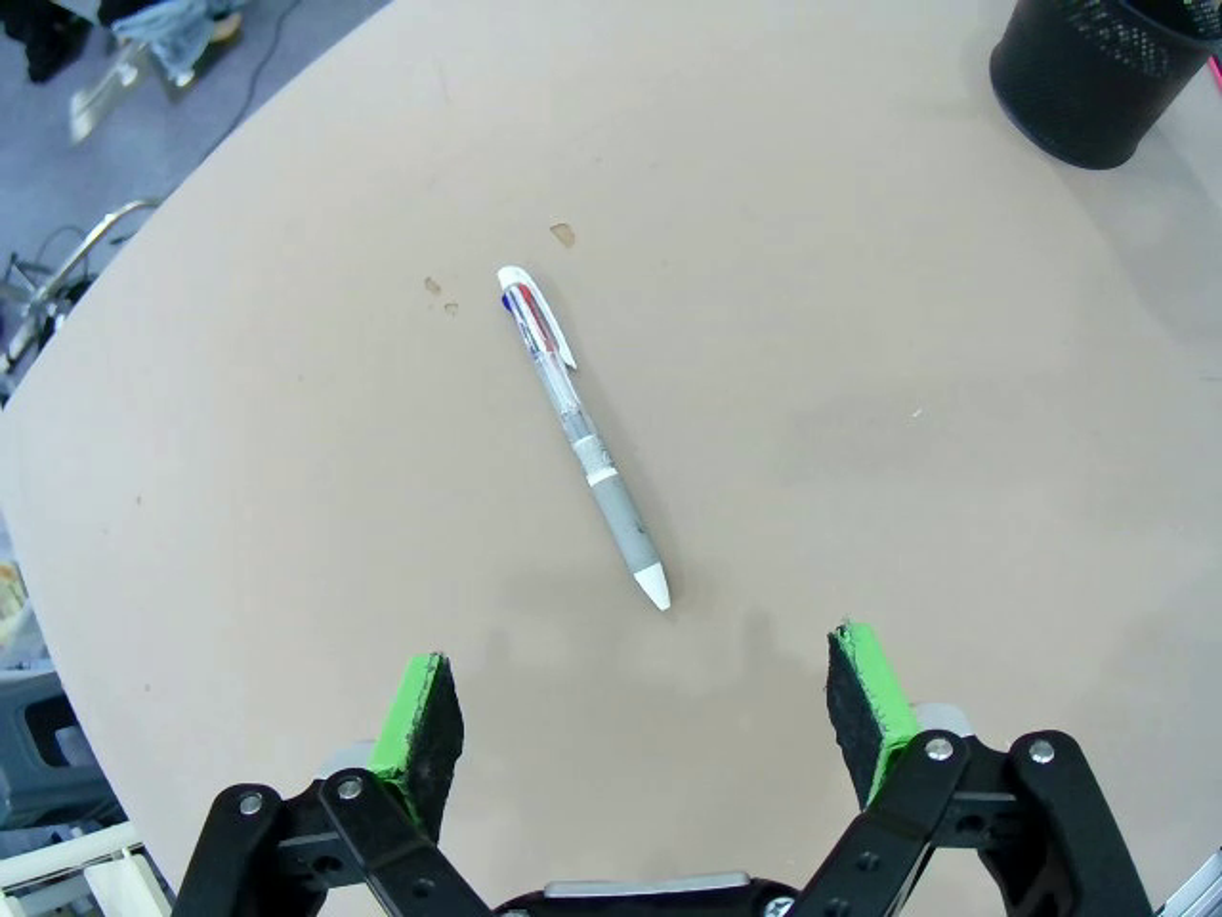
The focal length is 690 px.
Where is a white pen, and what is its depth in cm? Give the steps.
Pixel: (583, 436)
Edges: (509, 266), (667, 607)
Size in the image = sqrt((667 - 509)^2 + (607 - 266)^2) = 376 px
Physical size: about 14.2 cm
Distance from the camera = focal length * physical size / size in the image = 690 * 14.2 / 376 = 26.1 cm
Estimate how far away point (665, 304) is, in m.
0.255
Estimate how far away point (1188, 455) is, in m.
0.212
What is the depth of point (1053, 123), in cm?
21.6
